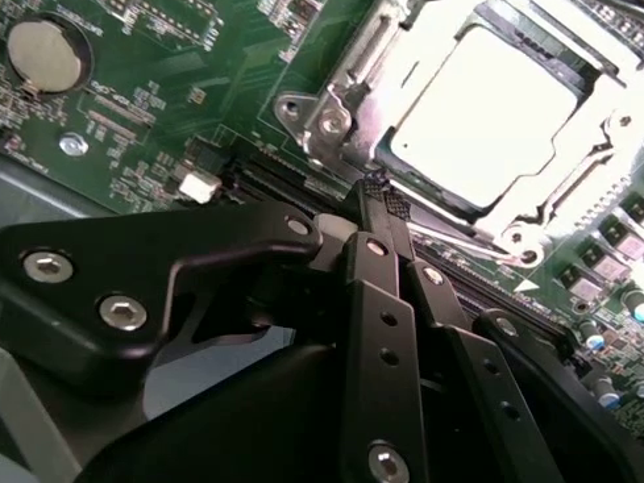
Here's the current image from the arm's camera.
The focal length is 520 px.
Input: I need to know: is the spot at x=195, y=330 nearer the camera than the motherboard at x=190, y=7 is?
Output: yes
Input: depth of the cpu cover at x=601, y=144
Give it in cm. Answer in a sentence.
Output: I'd estimate 15.3 centimetres.
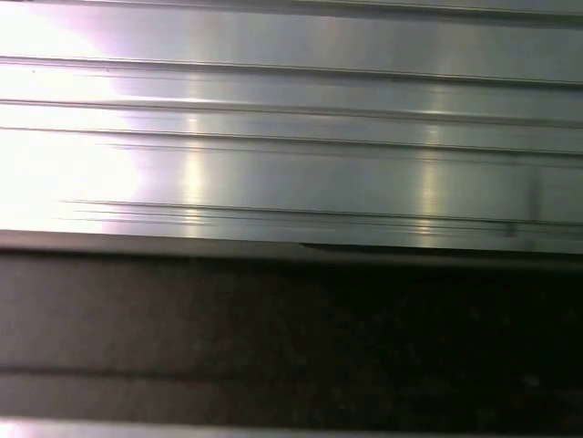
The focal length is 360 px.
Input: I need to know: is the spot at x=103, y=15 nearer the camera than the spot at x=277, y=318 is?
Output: no
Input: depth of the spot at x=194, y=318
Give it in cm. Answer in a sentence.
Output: I'd estimate 17.1 centimetres.
